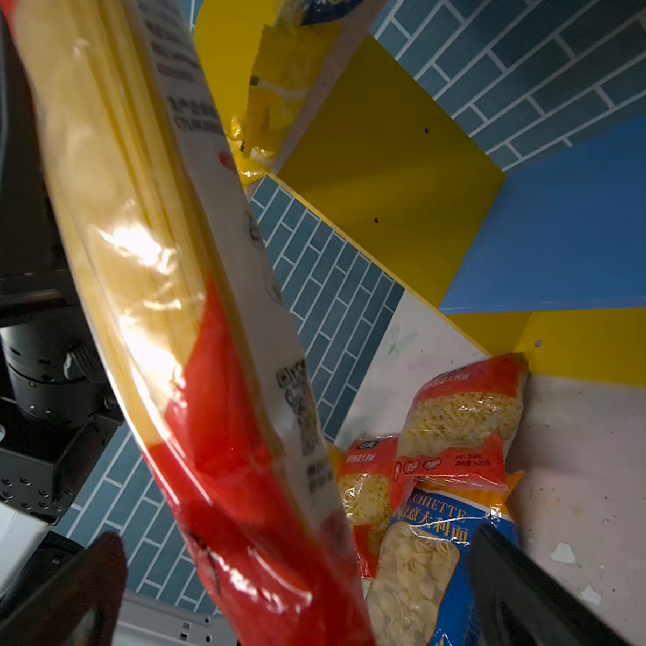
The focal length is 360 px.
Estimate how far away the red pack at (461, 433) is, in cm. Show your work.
True size ~ 13.2 cm
Endpoints: (405, 422), (510, 444)
Size in the image = sqrt((510 - 405)**2 + (444 - 422)**2) = 107 px
Distance = focal length * true size / size in the image = 360 * 13.2 / 107 = 44.4 cm
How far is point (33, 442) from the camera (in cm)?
21.4
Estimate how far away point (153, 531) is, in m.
0.714
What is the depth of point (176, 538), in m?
0.728
